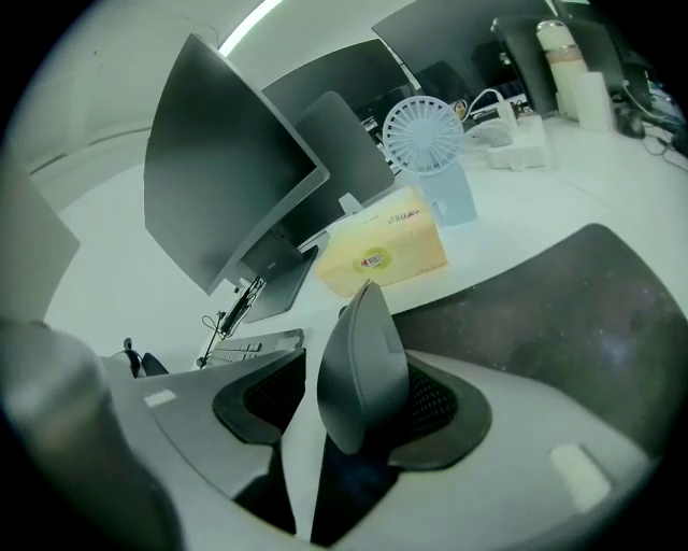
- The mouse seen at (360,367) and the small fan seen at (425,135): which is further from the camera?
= small fan
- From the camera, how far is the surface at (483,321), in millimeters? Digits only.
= 82
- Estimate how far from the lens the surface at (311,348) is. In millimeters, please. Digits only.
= 166
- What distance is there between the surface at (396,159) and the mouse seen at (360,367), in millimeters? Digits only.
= 166
